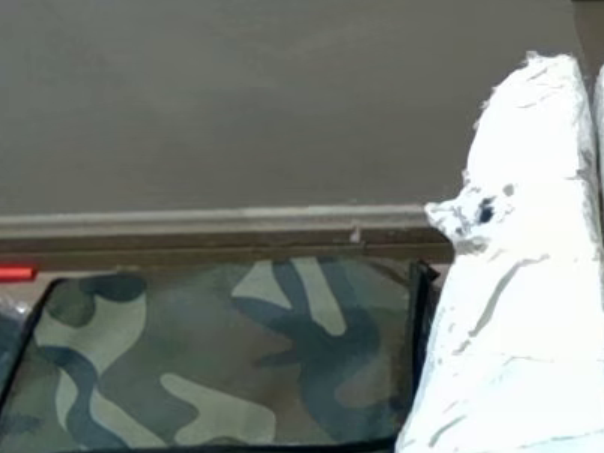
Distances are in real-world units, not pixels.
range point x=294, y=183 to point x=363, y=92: 14.9 cm
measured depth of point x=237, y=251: 107.9 cm
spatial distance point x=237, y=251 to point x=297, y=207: 8.9 cm
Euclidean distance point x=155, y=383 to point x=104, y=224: 35.0 cm
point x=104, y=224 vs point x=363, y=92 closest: point x=363, y=92
